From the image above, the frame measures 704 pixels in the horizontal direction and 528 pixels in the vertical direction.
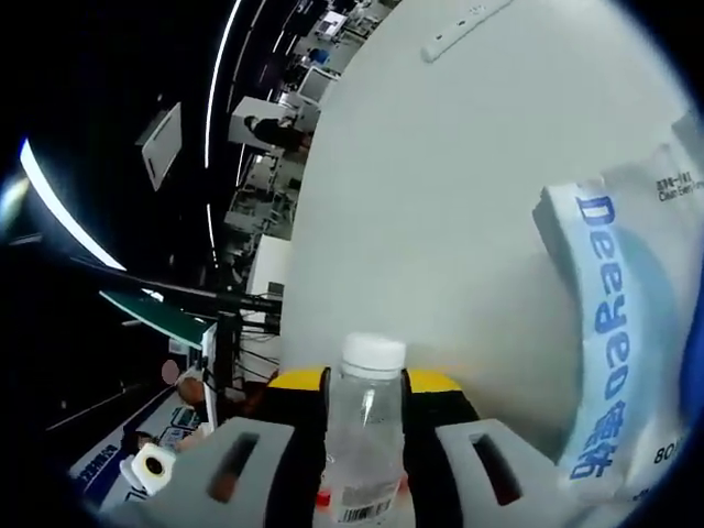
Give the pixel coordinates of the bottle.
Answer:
(367, 429)

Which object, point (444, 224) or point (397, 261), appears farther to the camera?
point (397, 261)

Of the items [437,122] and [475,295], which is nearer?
[475,295]

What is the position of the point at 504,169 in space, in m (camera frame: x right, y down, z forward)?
(0.072, -0.050, 0.095)

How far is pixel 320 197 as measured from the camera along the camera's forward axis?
1.247 ft

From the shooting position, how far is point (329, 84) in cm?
203.6

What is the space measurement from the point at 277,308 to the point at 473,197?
20.78 inches

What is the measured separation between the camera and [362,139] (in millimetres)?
273

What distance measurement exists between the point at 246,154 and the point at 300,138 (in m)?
2.544

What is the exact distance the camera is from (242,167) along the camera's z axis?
4557mm

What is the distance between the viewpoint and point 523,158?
0.085 m

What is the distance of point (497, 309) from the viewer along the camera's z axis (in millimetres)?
90

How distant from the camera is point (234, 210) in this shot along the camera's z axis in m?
4.574

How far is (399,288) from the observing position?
0.155 metres

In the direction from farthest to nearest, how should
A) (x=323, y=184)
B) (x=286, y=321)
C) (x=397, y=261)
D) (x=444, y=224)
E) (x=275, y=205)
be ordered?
(x=275, y=205) → (x=286, y=321) → (x=323, y=184) → (x=397, y=261) → (x=444, y=224)

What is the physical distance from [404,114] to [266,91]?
5.837 m

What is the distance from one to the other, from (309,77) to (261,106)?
10.077 ft

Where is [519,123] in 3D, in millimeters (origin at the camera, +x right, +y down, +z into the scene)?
(84, -77, 85)
